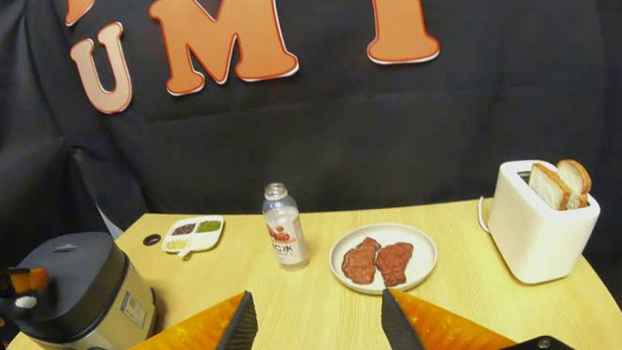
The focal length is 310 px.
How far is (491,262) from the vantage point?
46.5cm

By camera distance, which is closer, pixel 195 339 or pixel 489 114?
pixel 195 339

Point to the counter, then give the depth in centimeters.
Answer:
[319, 317], 44.1 centimeters

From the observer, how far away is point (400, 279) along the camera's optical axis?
1.551 feet

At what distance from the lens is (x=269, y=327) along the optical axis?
431 millimetres

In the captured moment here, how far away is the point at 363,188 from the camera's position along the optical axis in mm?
765

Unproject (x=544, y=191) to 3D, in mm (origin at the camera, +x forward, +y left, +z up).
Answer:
(373, -365, -34)

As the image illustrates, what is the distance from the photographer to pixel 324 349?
0.374 meters

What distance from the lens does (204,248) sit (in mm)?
673

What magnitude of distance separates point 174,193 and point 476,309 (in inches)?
33.91

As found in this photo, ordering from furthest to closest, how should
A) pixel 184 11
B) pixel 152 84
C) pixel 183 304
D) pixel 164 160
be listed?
pixel 164 160
pixel 152 84
pixel 184 11
pixel 183 304

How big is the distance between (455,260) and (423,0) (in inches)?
24.08

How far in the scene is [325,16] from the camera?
0.580m

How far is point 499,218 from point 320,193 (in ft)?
1.471

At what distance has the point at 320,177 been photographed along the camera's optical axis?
30.35 inches

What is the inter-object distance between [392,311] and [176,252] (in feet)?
2.208

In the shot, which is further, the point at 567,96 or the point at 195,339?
the point at 567,96

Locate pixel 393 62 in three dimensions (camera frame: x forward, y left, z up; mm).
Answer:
(609, -182, 277)
